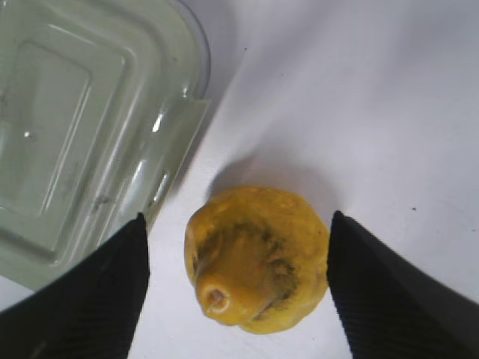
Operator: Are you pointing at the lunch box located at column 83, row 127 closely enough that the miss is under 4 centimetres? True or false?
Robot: false
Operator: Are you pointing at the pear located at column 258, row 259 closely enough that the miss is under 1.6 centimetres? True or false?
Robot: false
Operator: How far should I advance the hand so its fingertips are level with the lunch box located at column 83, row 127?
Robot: 104 millimetres
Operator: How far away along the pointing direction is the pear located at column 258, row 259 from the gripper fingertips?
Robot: 29 millimetres
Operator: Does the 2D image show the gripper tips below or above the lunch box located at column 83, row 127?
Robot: below
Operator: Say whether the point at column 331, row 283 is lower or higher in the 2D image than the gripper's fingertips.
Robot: lower
